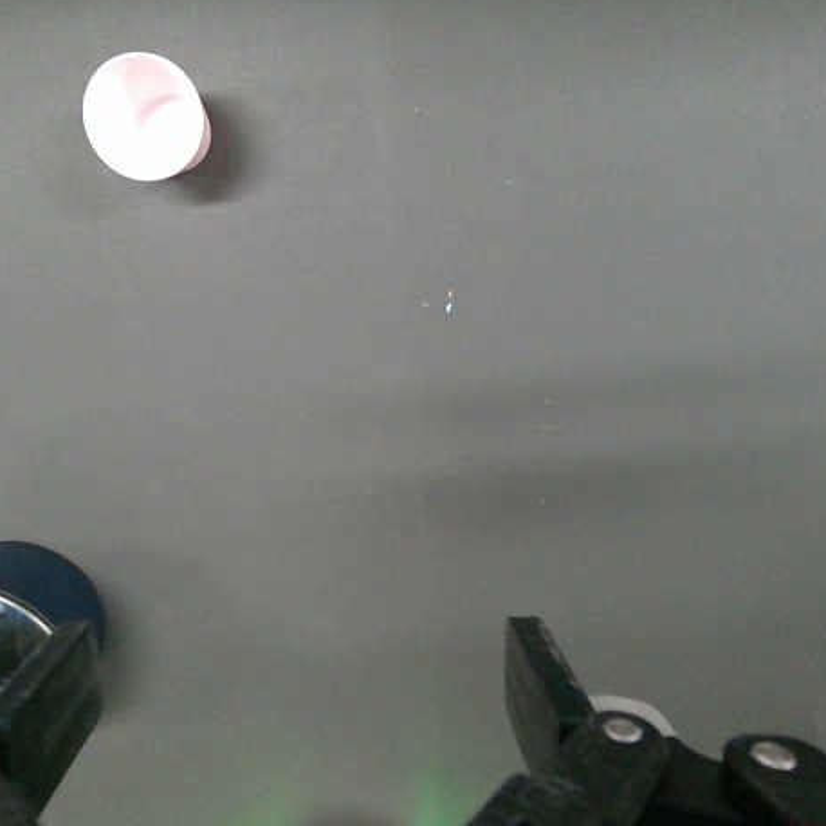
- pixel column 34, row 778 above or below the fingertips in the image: Below.
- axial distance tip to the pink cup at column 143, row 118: 319 mm.
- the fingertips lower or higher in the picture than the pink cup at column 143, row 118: Lower.
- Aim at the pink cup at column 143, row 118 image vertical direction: Up.
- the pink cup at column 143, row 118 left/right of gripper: Left.
